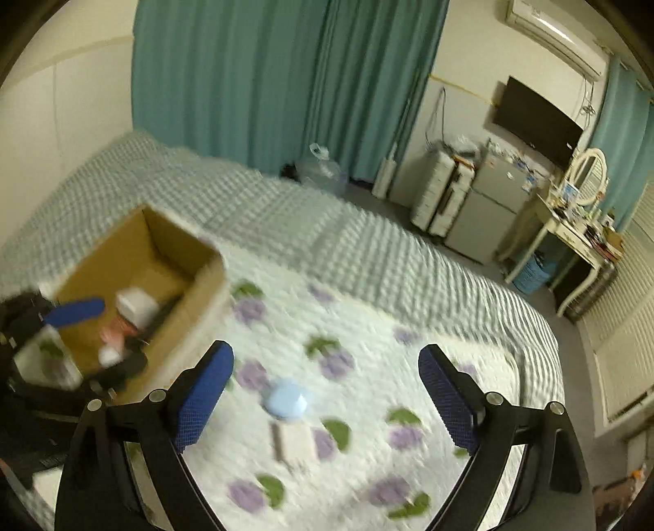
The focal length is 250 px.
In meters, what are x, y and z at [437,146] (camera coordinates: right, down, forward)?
(0.848, -0.970, 1.603)

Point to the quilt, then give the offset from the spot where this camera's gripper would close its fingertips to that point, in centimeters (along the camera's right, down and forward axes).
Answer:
(368, 408), offset (5.5, 13.9, 16.7)

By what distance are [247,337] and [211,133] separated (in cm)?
130.2

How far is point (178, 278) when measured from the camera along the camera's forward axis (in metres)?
0.355

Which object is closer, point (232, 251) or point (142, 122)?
point (232, 251)

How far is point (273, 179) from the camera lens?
0.553 meters

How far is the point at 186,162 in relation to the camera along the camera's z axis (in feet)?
1.893

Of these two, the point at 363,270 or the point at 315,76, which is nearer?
the point at 363,270

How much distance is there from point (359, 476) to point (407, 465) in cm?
6.0

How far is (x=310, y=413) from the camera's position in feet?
0.933

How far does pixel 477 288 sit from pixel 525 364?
0.634 ft

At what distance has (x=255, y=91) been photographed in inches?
48.20

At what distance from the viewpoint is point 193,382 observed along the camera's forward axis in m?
0.077

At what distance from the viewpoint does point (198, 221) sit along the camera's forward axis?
0.433 meters

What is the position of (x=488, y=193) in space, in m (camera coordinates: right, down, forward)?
(1.086, -0.540, 1.376)

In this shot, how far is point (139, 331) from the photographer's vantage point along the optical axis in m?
0.286

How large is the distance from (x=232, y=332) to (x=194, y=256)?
11.8 cm
